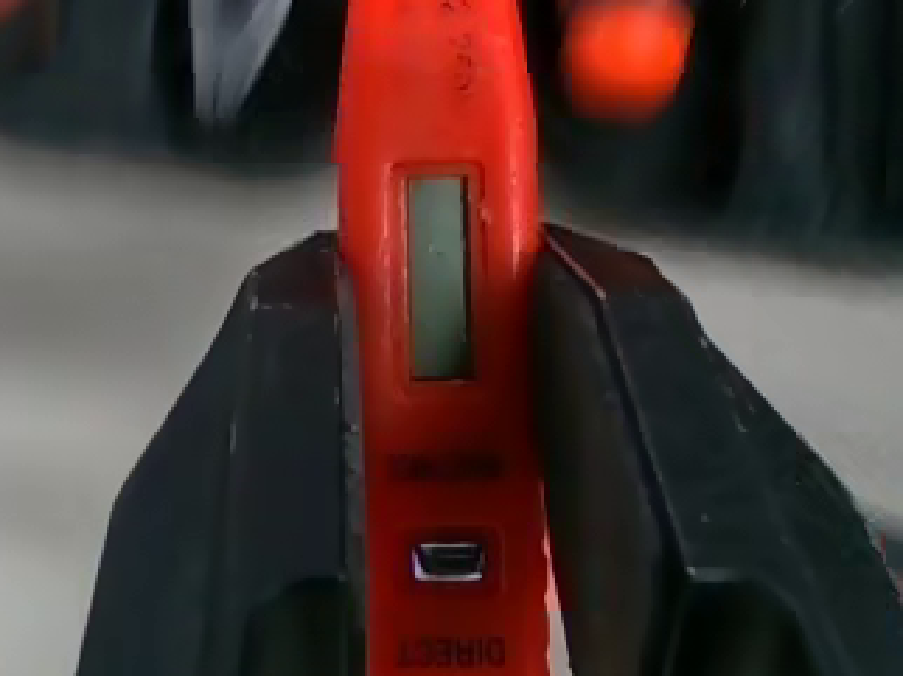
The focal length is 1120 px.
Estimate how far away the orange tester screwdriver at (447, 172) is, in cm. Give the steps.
True size: about 1.6 cm
Opposite edges: (341, 176), (537, 170)
Apparent size = sqrt((537 - 341)^2 + (176 - 170)^2) = 196 px
Depth = focal length * true size / apparent size = 1120 * 1.6 / 196 = 9.1 cm
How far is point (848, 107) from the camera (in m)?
0.178
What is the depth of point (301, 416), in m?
0.069
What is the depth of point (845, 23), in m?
0.184
